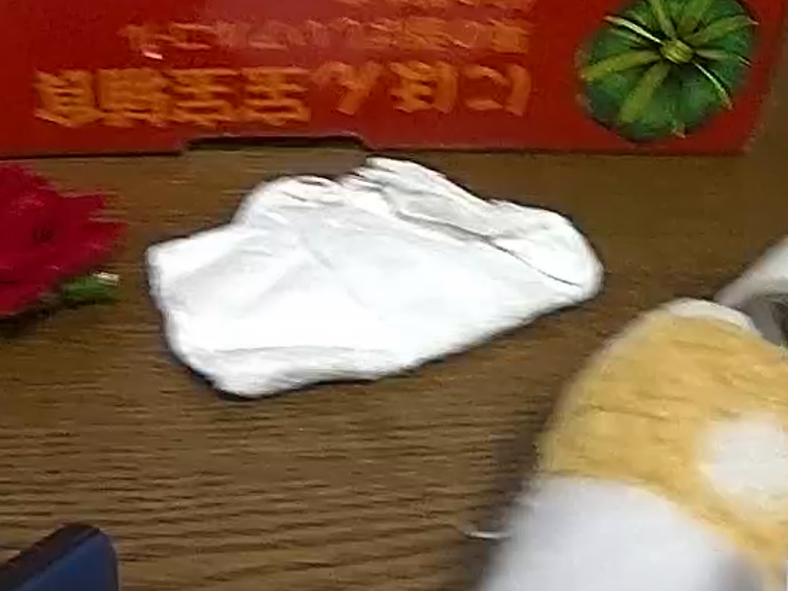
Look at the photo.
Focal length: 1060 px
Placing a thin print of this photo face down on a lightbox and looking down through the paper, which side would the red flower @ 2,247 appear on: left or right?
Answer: right
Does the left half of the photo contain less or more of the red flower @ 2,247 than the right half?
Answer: more
